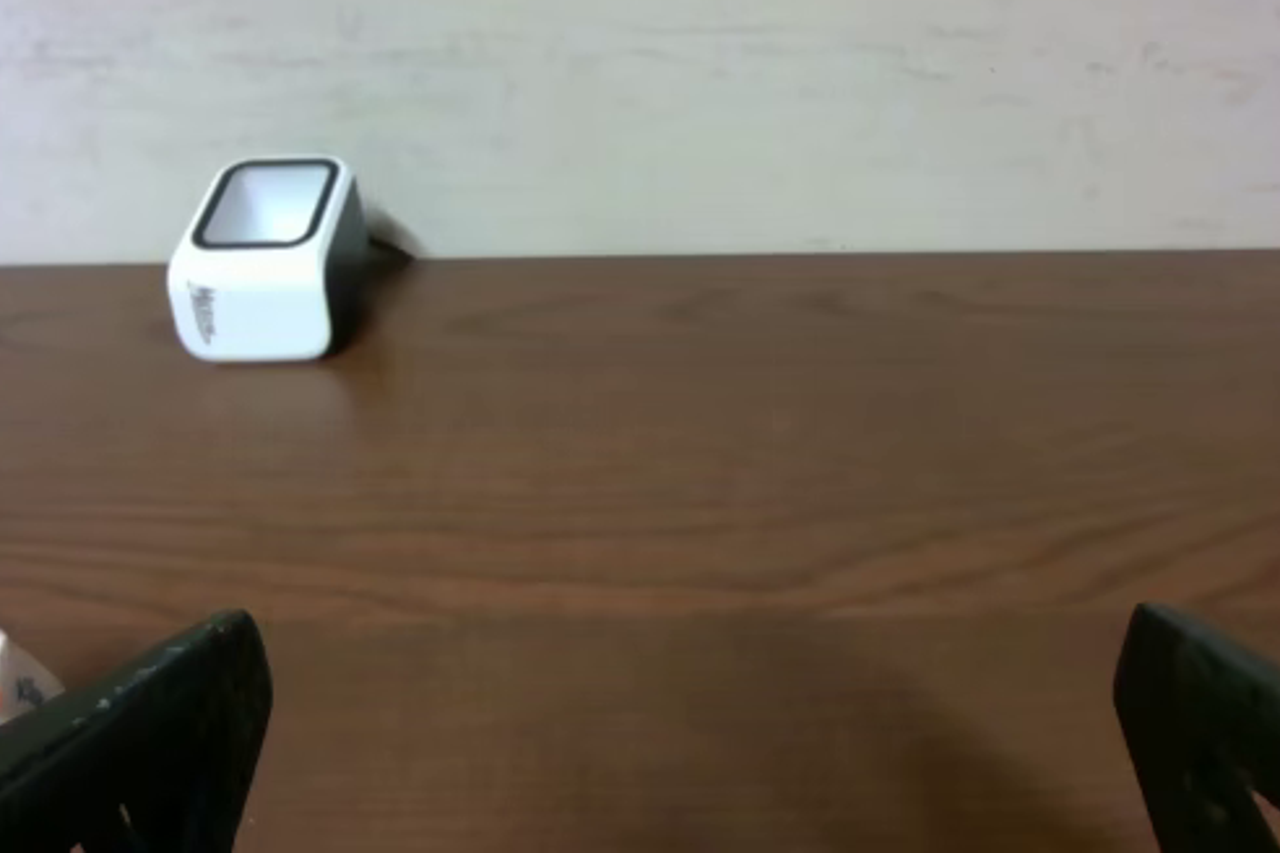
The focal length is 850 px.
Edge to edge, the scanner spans 11.1 cm.
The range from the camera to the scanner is 45.6 cm.
